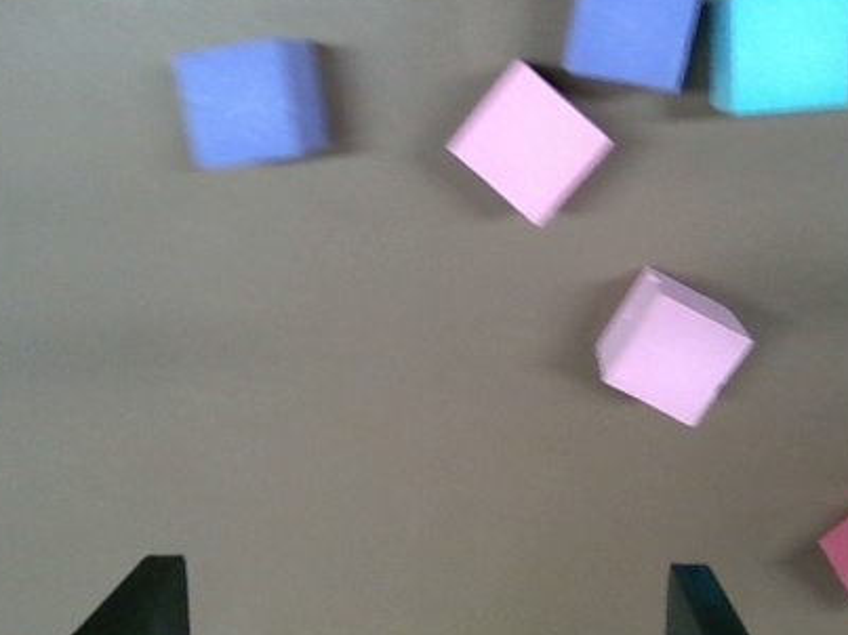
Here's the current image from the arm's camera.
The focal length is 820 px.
(1) Which way, up or down in the image, would the blue block at column 638, row 3 have to slide to end up at the pink block at column 522, row 139?
Solution: down
(2) From the blue block at column 638, row 3, is the gripper toward the right or left edge of the image?
Solution: left
(3) Quick check: is the pink block at column 522, row 139 left or right of the hand in the frame?
Solution: right
